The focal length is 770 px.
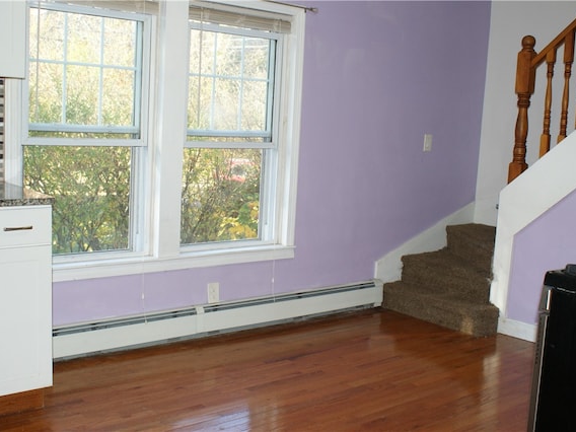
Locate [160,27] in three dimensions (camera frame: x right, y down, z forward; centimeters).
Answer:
(-68, -101, 410)

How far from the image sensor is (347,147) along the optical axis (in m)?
5.08

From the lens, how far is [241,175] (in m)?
4.72

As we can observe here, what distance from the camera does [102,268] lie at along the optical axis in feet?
13.2

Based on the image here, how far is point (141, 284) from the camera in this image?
4233mm

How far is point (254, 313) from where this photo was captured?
468cm

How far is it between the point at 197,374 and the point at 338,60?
7.33 feet

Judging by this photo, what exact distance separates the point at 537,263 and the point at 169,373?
7.78 ft

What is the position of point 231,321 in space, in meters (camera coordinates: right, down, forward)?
(-0.34, 0.63, 4.58)

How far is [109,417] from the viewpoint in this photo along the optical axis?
3.27 meters

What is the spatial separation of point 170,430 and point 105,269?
1.17 meters

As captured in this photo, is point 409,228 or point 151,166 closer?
point 151,166

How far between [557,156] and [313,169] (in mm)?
1486

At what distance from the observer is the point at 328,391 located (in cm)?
372

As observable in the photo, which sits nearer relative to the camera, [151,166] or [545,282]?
[545,282]

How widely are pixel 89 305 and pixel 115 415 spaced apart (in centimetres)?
89

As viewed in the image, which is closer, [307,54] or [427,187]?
[307,54]

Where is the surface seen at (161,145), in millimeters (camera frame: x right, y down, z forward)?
(-689, -384, 4182)

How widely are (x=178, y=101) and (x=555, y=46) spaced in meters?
2.31

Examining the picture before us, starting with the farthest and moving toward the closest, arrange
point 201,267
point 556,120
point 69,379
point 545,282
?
1. point 556,120
2. point 201,267
3. point 69,379
4. point 545,282

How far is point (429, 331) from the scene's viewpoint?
16.0 ft

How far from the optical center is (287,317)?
191 inches

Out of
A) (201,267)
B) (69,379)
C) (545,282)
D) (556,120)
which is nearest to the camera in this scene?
(545,282)
